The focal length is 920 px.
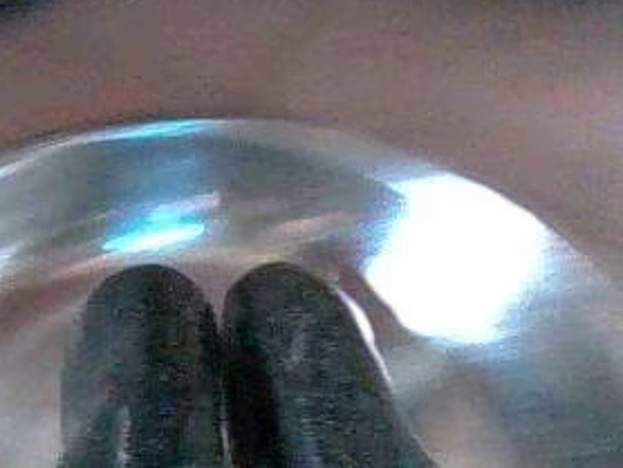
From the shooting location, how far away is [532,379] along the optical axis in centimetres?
19.5

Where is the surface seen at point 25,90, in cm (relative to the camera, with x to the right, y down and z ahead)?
(-8.4, -4.2, 25.9)

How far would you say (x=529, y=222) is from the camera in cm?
24.1

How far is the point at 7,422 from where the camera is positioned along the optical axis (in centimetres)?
17.9

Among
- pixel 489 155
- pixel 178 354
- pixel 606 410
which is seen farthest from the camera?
pixel 489 155

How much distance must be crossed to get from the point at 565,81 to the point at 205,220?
143 mm

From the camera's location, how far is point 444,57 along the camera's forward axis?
0.299 m

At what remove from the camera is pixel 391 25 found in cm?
30.9

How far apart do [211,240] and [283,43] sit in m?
0.106

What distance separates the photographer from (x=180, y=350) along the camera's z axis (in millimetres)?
79

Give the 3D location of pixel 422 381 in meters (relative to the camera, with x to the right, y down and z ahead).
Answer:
(0.022, 0.031, 0.191)

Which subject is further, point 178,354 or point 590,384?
point 590,384

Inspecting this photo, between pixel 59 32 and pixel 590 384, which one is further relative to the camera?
pixel 59 32

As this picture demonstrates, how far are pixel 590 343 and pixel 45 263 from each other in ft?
0.394

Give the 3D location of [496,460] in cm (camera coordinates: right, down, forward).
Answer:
(3.5, 4.4, 17.8)

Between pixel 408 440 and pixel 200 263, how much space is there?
140 millimetres

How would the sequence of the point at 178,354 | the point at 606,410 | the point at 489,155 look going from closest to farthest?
the point at 178,354 < the point at 606,410 < the point at 489,155

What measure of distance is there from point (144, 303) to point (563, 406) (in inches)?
5.04

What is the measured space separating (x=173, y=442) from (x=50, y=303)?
13.6 centimetres

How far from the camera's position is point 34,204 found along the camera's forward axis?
0.200m

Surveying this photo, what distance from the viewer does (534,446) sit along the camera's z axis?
7.23 inches

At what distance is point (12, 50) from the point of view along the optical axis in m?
0.273

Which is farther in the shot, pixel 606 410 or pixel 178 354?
pixel 606 410
